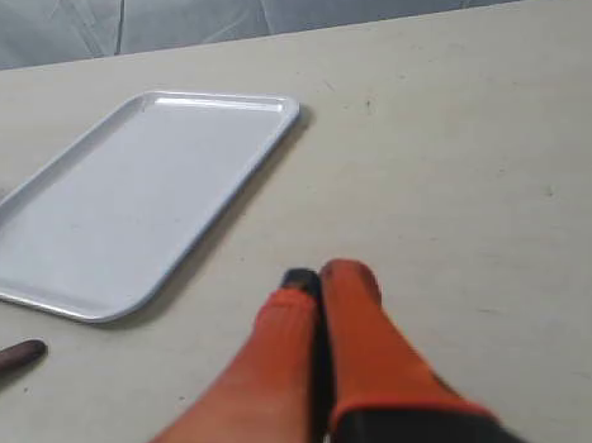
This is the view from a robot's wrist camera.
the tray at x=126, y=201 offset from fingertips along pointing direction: 13 inches.
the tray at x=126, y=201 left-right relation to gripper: Left.
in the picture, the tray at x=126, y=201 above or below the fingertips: Above.
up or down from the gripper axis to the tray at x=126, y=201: Down.
